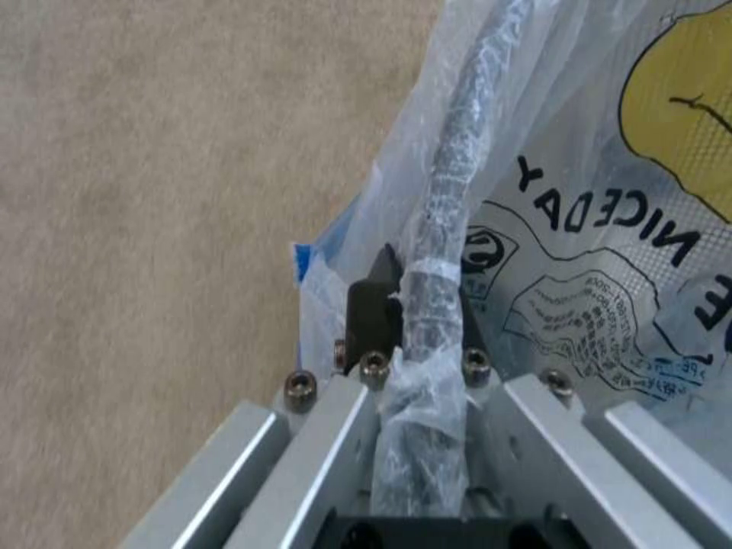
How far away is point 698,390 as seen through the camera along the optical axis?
208mm

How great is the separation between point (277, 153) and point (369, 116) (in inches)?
4.69

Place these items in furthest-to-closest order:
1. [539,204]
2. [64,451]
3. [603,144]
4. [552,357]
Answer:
[64,451] → [552,357] → [539,204] → [603,144]

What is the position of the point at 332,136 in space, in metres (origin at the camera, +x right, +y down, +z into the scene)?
(-0.044, -0.128, 0.447)

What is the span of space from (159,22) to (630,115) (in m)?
0.540

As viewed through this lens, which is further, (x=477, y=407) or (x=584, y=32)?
(x=584, y=32)

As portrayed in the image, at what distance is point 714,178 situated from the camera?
16.9 cm

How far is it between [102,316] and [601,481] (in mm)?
421

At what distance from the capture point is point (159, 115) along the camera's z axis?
0.432 metres

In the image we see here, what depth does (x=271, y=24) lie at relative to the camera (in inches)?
19.23

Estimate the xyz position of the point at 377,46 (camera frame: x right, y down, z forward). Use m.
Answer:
(0.013, -0.233, 0.500)

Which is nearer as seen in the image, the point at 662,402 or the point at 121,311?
the point at 662,402

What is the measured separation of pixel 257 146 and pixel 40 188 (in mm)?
236

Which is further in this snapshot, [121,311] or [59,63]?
[59,63]

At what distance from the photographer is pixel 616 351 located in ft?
0.764

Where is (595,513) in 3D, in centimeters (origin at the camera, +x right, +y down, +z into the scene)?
(3.9, 3.1, 6.4)

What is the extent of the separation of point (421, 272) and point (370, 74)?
0.423m

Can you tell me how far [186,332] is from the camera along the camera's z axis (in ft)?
1.194

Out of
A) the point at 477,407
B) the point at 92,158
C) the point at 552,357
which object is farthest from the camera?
the point at 92,158

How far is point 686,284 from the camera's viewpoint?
0.195 meters

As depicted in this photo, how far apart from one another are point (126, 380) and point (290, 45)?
0.352 meters

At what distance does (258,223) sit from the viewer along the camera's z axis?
404mm

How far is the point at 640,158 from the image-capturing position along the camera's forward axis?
7.00 inches
